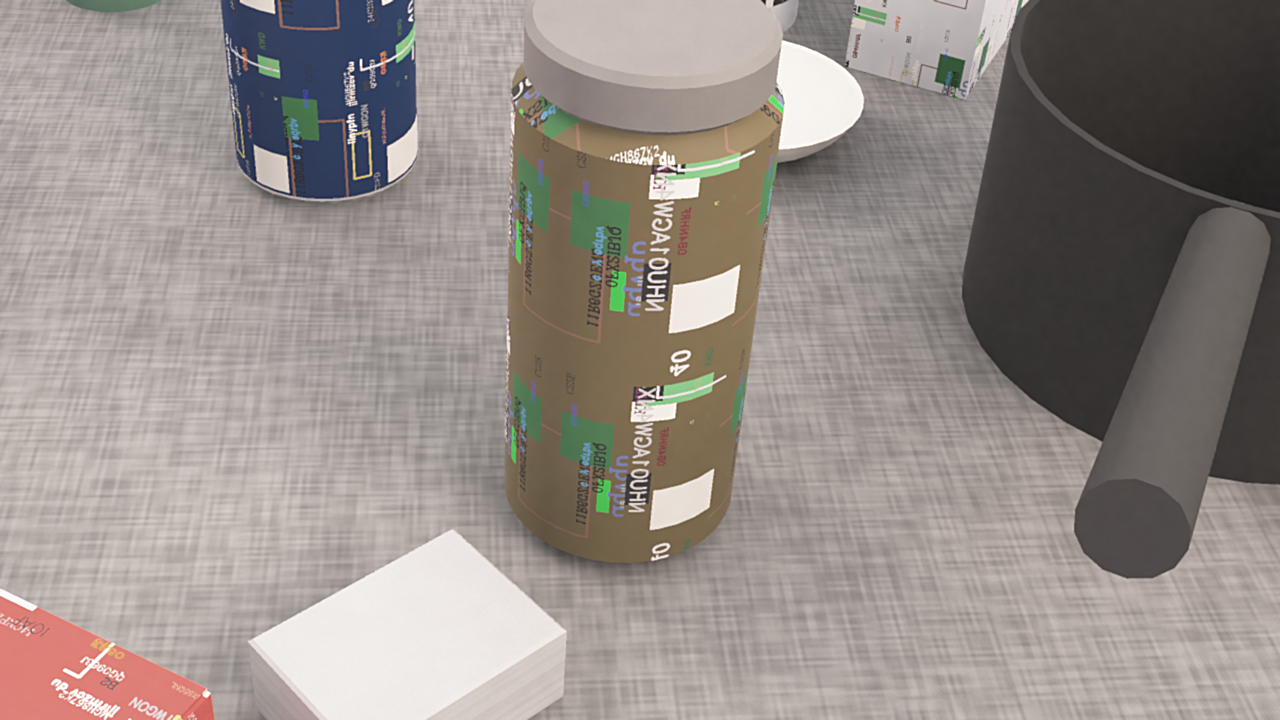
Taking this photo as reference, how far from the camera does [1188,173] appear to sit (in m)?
0.619

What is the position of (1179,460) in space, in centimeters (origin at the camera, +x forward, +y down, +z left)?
(31.9, 2.0, -10.5)

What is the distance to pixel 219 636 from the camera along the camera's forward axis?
1.400 feet

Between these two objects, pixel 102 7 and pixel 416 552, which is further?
pixel 102 7

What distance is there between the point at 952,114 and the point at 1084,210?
198 millimetres

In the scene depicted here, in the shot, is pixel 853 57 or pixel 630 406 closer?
pixel 630 406

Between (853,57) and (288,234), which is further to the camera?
(853,57)

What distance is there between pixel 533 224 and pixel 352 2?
0.592 ft

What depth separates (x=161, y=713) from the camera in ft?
1.196

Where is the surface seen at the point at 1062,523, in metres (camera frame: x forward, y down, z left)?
(0.481, 0.048, -0.125)

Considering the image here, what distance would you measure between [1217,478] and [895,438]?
99mm

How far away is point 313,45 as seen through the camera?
0.543 m

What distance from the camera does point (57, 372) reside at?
0.505m

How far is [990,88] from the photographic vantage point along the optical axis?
27.08 inches

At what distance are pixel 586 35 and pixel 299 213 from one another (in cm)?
23.6

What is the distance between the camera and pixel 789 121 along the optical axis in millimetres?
647

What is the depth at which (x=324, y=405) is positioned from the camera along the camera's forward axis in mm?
501
